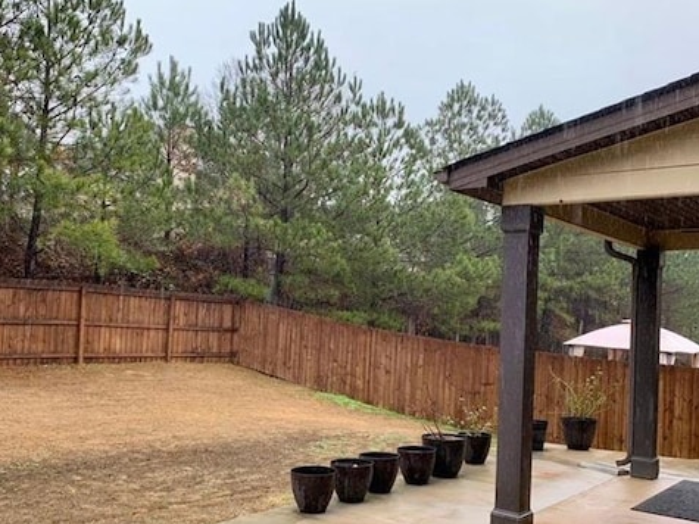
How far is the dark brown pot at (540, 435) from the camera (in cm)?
786.7
